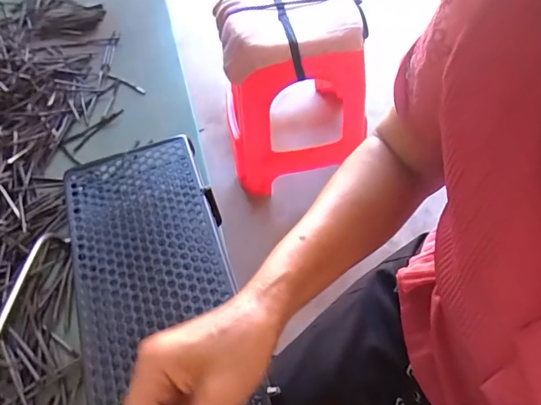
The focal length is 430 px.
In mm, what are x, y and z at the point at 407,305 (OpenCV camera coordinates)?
(139, 105, 439)

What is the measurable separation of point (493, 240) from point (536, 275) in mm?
29

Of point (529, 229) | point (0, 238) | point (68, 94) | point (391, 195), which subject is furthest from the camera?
point (68, 94)

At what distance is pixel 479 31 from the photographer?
23.0 cm

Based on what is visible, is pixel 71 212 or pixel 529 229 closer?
pixel 529 229

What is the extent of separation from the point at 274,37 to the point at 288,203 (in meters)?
0.49

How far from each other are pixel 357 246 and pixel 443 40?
0.585ft

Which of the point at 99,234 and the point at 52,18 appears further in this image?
the point at 52,18

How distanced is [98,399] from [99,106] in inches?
16.59

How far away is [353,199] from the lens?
1.181ft

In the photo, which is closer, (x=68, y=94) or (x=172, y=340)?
(x=172, y=340)

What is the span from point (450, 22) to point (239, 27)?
80.5cm

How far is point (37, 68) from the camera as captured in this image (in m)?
0.69

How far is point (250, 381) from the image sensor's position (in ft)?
0.86

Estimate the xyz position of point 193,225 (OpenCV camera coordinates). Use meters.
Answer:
(-0.078, 0.024, 0.449)

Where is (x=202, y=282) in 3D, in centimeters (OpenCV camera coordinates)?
(-6.3, 7.5, 41.1)

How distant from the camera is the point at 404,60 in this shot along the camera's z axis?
32.3 centimetres

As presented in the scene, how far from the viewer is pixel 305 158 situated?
1197 millimetres

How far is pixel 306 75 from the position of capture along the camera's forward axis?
1.01 meters

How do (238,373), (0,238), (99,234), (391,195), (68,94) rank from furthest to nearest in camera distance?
(68,94) > (0,238) > (99,234) > (391,195) > (238,373)

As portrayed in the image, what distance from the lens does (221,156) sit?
1481 mm

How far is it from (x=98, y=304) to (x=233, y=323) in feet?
0.96

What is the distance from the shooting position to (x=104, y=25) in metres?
0.79
